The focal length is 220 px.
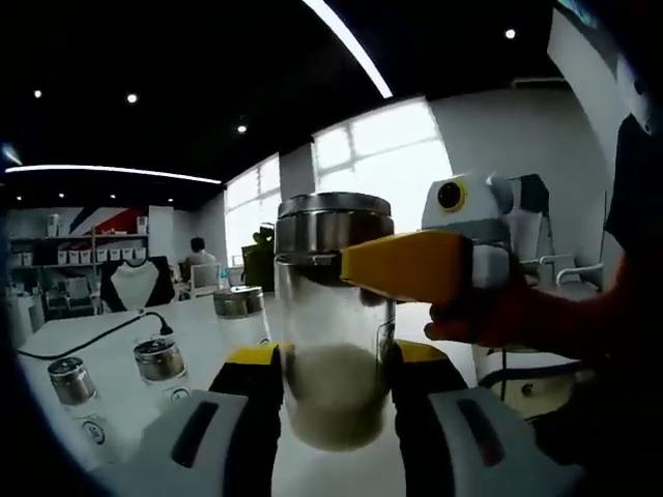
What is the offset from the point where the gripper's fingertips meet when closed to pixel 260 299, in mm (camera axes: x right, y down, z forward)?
(-75, 1, 77)

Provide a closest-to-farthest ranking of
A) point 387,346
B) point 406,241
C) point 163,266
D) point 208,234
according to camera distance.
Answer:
point 406,241 → point 387,346 → point 163,266 → point 208,234

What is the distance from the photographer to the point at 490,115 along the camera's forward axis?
164.4cm

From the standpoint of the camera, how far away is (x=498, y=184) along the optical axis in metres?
0.143

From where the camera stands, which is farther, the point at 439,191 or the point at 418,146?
the point at 418,146

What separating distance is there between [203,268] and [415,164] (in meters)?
2.769

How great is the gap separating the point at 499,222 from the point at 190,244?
5.546 m

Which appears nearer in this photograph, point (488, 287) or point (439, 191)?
point (488, 287)

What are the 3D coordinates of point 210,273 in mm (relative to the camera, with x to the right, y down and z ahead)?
(-1571, 323, 2328)

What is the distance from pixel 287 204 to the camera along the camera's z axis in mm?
84

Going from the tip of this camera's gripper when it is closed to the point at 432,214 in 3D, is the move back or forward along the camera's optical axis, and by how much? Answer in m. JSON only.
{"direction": "forward", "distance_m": 0.049}

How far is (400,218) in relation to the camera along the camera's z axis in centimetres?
237.0

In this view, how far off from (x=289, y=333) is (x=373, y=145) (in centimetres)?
276.6

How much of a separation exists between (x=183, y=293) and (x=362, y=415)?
9.545 feet

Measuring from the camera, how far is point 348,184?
2.672 meters

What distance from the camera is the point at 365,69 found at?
1.550 metres

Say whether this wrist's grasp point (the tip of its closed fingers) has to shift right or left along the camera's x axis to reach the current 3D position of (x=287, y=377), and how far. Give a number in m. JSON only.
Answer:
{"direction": "left", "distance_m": 0.022}

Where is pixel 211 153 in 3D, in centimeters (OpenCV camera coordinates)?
(-225.7, -166.6, 313.1)

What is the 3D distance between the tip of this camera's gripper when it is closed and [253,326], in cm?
10.5

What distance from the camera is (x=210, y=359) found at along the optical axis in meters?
0.272

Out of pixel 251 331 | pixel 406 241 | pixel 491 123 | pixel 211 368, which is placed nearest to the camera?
pixel 406 241

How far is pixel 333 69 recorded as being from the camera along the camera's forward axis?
1.865 meters

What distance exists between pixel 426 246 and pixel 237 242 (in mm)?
4255

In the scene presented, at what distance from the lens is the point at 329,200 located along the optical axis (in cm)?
7.7

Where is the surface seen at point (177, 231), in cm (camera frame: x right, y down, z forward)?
(-377.6, -37.7, 407.1)

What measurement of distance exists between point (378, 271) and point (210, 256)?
2.959 metres

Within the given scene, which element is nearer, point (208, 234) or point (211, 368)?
point (211, 368)
